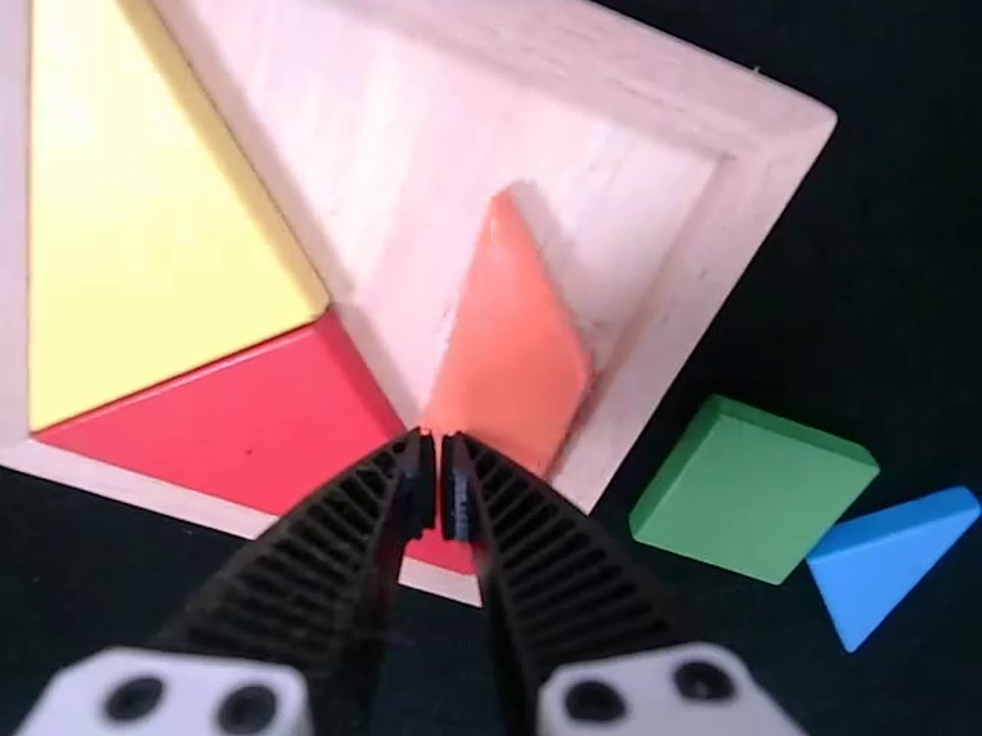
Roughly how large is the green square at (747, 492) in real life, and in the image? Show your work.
Real size ~ 3.6 cm
Endpoints: (665, 463), (834, 523)
Size in pixels = sqrt((834 - 665)**2 + (523 - 463)**2) = 179 px
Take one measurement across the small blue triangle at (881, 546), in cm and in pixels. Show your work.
Real size ~ 1.9 cm
Endpoints: (853, 520), (919, 581)
Size in pixels = sqrt((919 - 853)**2 + (581 - 520)**2) = 90 px
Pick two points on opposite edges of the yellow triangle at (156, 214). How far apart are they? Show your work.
Real size ~ 4.4 cm
Endpoints: (31, 214), (281, 214)
Size in pixels = 281 - 31 = 250 px
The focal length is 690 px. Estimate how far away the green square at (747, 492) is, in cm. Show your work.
Distance from the camera = focal length * real size / size in pixels = 690 * 3.6 / 179 = 13.9 cm
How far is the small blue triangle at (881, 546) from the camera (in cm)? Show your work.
Distance from the camera = focal length * real size / size in pixels = 690 * 1.9 / 90 = 14.6 cm
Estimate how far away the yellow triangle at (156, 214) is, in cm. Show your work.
Distance from the camera = focal length * real size / size in pixels = 690 * 4.4 / 250 = 12.1 cm
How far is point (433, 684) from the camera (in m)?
0.194
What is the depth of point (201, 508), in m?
0.157
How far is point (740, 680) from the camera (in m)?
0.075
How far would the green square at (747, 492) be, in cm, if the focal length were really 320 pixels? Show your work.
Distance from the camera = focal length * real size / size in pixels = 320 * 3.6 / 179 = 6.4 cm
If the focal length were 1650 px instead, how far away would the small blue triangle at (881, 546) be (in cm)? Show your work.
Distance from the camera = focal length * real size / size in pixels = 1650 * 1.9 / 90 = 34.8 cm
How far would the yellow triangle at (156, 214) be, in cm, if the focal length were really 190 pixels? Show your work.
Distance from the camera = focal length * real size / size in pixels = 190 * 4.4 / 250 = 3.3 cm
